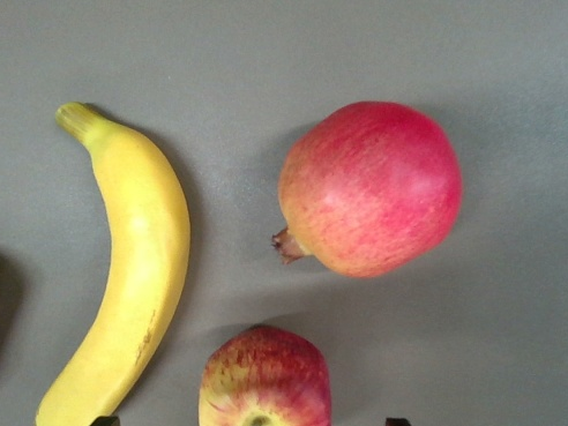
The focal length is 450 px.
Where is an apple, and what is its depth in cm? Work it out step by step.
Position in the image: (266, 389)
Endpoints: (199, 406), (330, 406)
Apparent size = 330 - 199 = 131 px
Real size ≈ 6.0 cm
Distance = focal length * real size / apparent size = 450 * 6.0 / 131 = 20.6 cm
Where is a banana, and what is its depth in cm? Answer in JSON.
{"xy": [140, 186], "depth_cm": 21.3}
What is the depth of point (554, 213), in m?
0.231
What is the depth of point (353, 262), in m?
0.182
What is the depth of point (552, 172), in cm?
22.7
